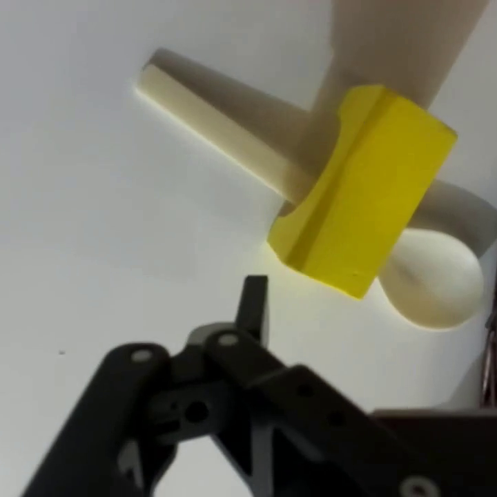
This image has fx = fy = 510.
**Question:** What is the longest dimension of the yellow block? Measure in cm. Tell me briefly.
**Answer:** 6.3 cm, roughly.

**Question:** What's the minimum gripper opening that fits around the yellow block? Measure in cm. Tell me briefly.
**Answer:** I'd say 3.3 cm.

**Question:** Along the viewing direction, how far away is the yellow block? Measure in cm. Tell me briefly.
**Answer:** Approximately 16.4 cm.

